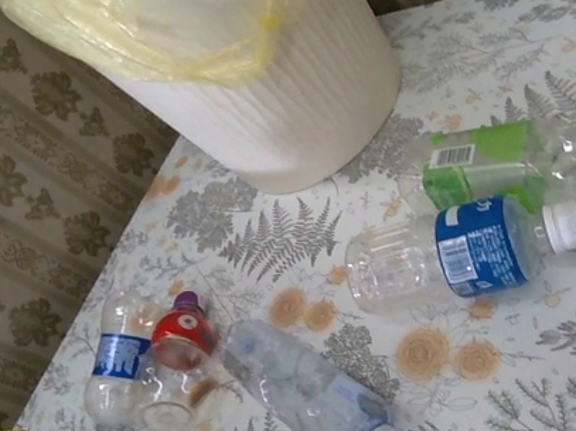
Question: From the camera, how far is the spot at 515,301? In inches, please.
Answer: approx. 14.6 in

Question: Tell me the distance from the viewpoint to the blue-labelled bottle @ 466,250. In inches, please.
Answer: approx. 13.7 in

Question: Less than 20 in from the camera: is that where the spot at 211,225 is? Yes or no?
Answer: no

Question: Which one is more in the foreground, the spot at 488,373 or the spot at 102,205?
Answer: the spot at 488,373

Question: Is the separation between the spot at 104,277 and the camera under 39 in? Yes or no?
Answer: yes

